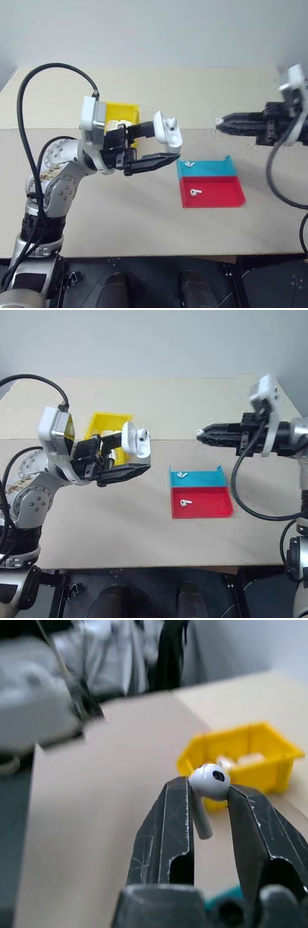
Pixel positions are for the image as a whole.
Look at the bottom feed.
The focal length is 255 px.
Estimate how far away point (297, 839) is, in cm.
6.4
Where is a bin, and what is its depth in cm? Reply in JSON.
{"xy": [246, 751], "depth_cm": 45.0}
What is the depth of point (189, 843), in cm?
5.9
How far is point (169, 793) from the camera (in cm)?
7.8
